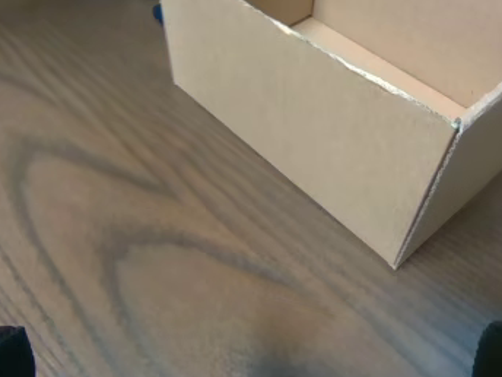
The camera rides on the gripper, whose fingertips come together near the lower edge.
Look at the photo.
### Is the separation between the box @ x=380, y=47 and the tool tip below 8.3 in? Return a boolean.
False

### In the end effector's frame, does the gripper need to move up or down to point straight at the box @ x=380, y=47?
Up

